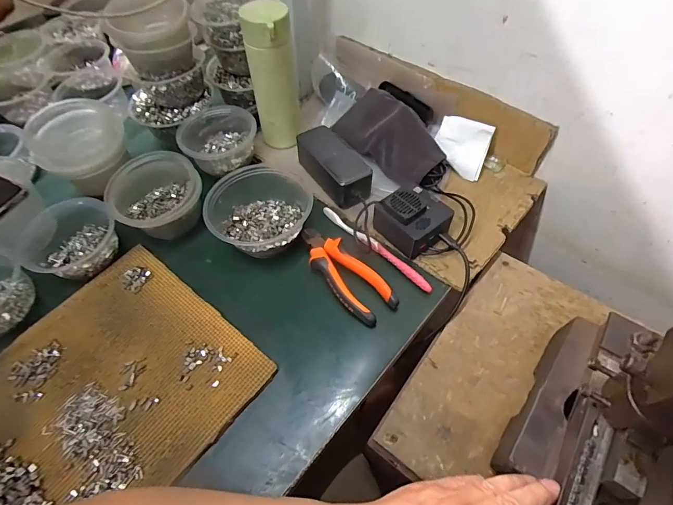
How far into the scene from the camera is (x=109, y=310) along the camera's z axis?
45.3cm

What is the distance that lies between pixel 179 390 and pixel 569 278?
2.027 feet

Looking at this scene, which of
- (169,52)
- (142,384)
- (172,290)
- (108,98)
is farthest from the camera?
(108,98)

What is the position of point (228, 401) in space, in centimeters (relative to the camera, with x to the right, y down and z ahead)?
(-11.1, 15.4, 38.2)

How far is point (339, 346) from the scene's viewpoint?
1.386 feet

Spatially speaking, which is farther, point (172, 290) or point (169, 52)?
point (169, 52)

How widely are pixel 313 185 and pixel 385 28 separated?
27.4 cm

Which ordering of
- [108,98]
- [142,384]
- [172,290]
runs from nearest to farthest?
1. [142,384]
2. [172,290]
3. [108,98]

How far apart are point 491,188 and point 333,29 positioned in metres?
0.392

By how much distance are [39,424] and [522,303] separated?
0.554 meters

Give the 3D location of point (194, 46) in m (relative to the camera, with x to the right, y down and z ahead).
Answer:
(-0.210, -0.304, 0.547)

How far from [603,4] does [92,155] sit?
640mm

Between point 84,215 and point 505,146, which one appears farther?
point 505,146

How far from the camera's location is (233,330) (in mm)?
427

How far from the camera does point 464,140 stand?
1.803 feet

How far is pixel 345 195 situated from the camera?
50.4 centimetres

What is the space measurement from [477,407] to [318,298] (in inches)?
8.32

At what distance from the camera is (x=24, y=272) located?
44.2 cm

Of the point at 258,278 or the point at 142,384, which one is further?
the point at 258,278

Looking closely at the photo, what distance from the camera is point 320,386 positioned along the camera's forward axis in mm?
400

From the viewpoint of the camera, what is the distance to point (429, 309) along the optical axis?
1.460 feet

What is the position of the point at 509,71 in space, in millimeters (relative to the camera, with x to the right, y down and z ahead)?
(224, -234, 481)

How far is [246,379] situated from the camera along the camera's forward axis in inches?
15.55
